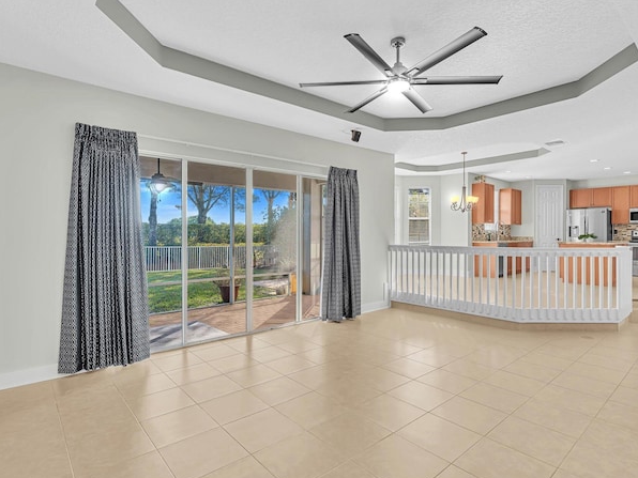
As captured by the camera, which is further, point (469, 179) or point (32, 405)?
point (469, 179)

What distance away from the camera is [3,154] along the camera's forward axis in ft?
9.91

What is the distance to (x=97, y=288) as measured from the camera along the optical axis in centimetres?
333

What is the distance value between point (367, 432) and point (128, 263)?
270 centimetres

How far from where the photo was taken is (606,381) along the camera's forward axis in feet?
9.95

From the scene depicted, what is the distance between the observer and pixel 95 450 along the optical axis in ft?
7.02

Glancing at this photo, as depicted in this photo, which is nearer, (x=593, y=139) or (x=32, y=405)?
(x=32, y=405)

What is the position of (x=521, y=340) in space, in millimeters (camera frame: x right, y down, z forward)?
(2434, 1222, 4238)

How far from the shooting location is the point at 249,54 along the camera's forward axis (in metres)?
3.24

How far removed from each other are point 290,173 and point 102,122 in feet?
7.55

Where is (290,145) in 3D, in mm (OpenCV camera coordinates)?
(-390, -1284, 4956)

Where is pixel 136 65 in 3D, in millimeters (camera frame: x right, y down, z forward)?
(-1550, -1472, 3069)

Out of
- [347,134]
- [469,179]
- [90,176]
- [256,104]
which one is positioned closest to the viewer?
[90,176]

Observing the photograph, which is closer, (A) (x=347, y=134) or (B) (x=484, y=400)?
(B) (x=484, y=400)

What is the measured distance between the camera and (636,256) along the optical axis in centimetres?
837

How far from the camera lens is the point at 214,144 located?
13.9ft

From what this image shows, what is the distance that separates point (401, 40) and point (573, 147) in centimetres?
477

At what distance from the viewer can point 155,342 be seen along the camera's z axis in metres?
4.02

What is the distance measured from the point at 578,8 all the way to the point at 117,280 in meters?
4.39

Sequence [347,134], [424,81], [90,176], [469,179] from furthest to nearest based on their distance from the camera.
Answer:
[469,179] → [347,134] → [90,176] → [424,81]

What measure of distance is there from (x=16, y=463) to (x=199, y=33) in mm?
3165

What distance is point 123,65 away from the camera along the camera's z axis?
121 inches

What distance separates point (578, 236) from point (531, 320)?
5.65m
